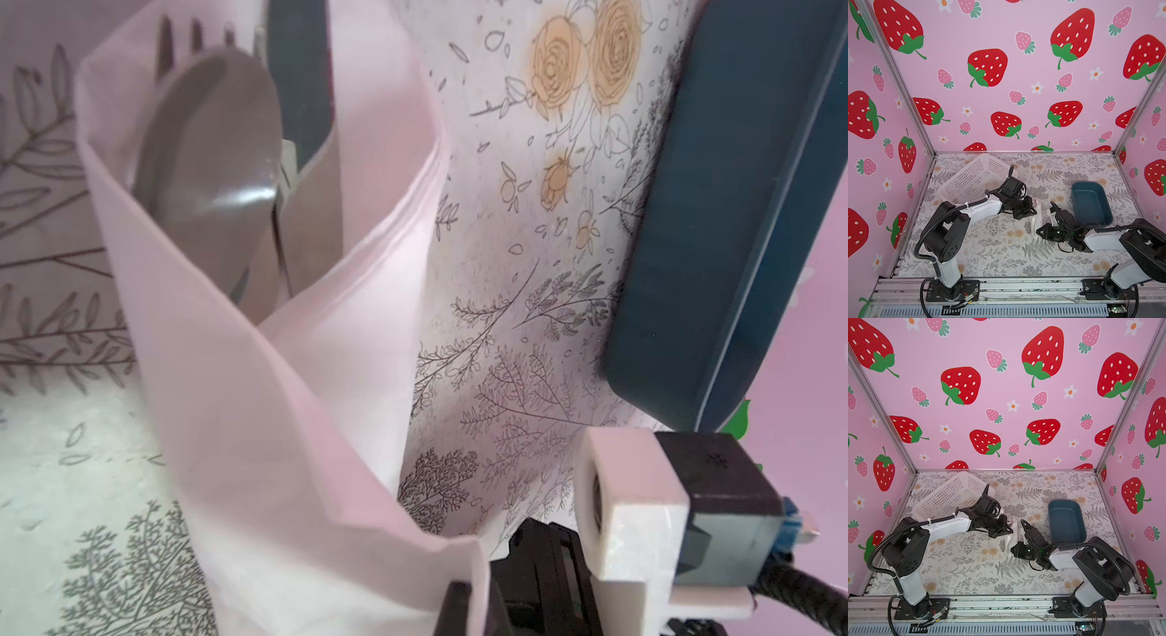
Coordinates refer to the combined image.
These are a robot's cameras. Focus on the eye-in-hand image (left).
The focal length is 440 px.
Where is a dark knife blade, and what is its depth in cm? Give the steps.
Pixel: (298, 39)
Endpoints: (265, 55), (330, 51)
Size in the image = sqrt((330 - 265)**2 + (55 - 51)**2) = 65 px
Actual size ~ 1.4 cm
Distance = focal length * actual size / size in the image = 440 * 1.4 / 65 = 9.5 cm
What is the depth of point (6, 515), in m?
0.089
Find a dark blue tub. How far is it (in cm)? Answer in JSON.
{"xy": [747, 175], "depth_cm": 19.8}
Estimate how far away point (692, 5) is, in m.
0.210
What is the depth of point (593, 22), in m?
0.164
